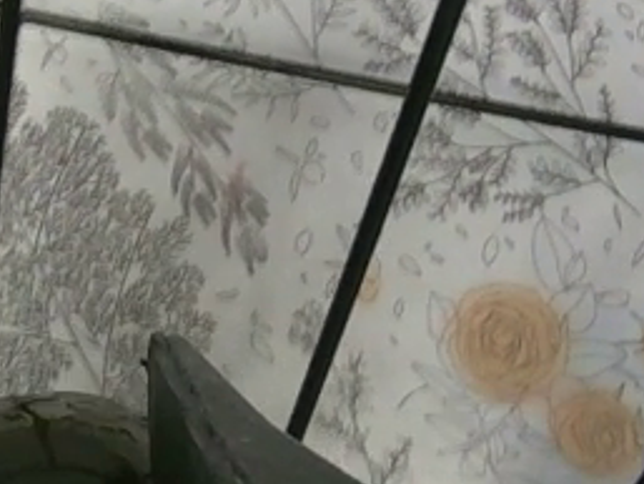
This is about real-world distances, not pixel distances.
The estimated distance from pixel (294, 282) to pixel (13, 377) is 101 mm.
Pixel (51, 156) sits 368 mm from the camera.
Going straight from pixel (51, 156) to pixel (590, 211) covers 185 mm.
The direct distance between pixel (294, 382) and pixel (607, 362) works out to 104 mm.
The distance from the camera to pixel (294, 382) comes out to 374 mm.
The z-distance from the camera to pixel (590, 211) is 401 mm.
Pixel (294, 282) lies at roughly 379 mm from the camera.
